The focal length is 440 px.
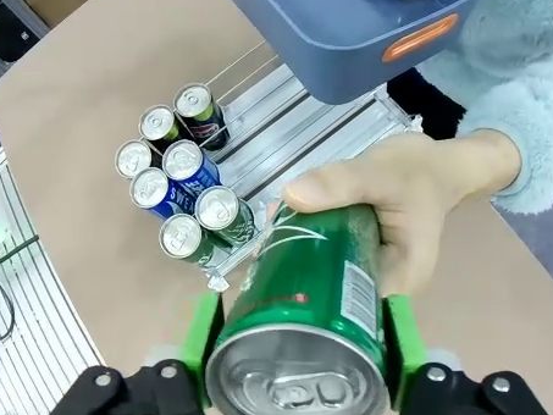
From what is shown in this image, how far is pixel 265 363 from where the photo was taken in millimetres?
105

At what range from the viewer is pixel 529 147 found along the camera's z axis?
0.849 feet

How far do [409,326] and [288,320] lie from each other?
0.040 metres

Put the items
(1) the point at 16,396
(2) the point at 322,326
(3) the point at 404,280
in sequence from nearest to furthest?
(2) the point at 322,326, (3) the point at 404,280, (1) the point at 16,396

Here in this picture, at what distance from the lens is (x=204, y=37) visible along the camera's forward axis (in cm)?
73.5

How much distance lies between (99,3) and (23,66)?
0.702 feet

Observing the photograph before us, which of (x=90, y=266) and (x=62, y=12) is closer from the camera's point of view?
(x=90, y=266)

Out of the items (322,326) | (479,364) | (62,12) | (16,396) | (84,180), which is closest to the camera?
(322,326)

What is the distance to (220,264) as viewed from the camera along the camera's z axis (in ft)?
1.918

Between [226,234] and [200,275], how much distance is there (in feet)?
0.434

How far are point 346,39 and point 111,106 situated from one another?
48.5 cm

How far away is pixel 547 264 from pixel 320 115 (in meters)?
1.216

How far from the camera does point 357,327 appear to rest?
10.9 centimetres

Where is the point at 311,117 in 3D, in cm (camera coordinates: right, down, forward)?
(5.3, -13.6, 65.4)

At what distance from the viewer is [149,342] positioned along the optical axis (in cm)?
61.7

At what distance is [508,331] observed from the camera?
1.742ft

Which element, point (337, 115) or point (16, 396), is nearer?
point (337, 115)

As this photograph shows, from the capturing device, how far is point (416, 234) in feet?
0.714

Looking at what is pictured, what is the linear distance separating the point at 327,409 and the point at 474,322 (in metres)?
0.515

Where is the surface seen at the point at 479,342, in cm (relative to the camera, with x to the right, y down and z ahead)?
(27.4, 18.6, 53.6)

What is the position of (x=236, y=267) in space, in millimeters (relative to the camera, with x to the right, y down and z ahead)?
(-58, 86, 620)

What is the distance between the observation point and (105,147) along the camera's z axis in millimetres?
714
